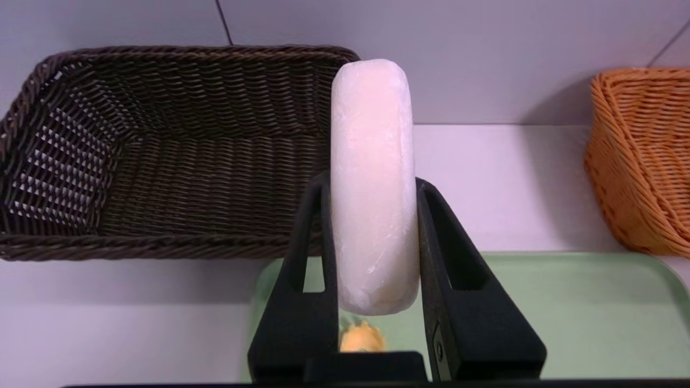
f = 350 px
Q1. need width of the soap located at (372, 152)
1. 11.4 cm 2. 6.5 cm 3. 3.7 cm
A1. 3. 3.7 cm

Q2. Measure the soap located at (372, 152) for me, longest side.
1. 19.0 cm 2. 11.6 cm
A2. 2. 11.6 cm

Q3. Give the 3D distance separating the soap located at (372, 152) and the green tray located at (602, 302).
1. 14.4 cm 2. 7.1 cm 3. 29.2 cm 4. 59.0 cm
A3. 3. 29.2 cm

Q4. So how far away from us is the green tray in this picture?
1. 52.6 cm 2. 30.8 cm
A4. 2. 30.8 cm

